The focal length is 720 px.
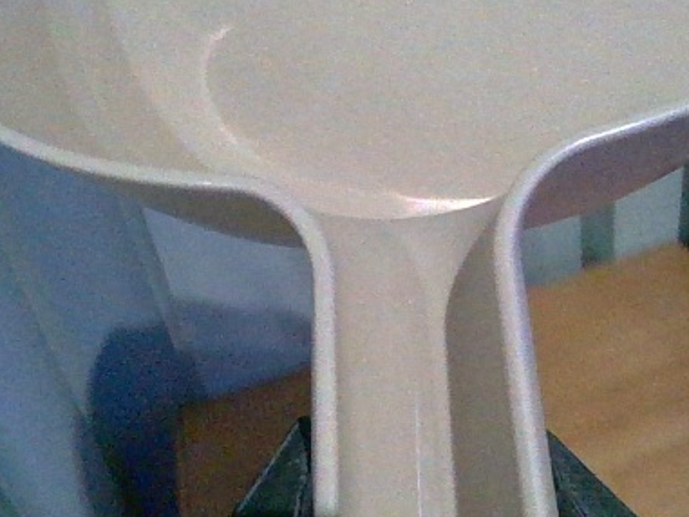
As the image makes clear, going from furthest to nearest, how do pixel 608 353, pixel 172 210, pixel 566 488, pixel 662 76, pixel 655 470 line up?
pixel 608 353 → pixel 655 470 → pixel 662 76 → pixel 172 210 → pixel 566 488

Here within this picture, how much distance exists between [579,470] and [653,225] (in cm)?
61.3

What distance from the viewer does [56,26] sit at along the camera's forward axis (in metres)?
0.196

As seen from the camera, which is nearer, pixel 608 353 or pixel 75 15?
pixel 75 15

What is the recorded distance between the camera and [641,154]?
9.9cm

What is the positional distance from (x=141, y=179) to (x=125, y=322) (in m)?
0.492

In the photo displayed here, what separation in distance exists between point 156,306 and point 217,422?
0.108 meters

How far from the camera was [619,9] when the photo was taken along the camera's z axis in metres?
0.173

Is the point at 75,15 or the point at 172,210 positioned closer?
the point at 172,210

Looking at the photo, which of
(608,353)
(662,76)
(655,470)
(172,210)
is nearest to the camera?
(172,210)

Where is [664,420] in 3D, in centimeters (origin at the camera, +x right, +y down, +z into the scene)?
(21.5, 10.9, 47.5)

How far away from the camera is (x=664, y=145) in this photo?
99 mm

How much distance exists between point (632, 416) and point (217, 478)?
0.985 feet

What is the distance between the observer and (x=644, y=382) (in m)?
0.509

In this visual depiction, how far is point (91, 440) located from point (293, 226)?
1.760ft

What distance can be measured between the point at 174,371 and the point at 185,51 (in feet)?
1.444

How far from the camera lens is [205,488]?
1.726 feet

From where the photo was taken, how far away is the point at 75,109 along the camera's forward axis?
7.31 inches

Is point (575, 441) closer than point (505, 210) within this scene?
No

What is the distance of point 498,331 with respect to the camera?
0.088m

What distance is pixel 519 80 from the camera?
0.175 meters

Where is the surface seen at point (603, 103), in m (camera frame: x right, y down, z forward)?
(0.060, -0.036, 0.167)

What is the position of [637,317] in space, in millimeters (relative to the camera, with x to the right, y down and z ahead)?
(235, 47, 573)
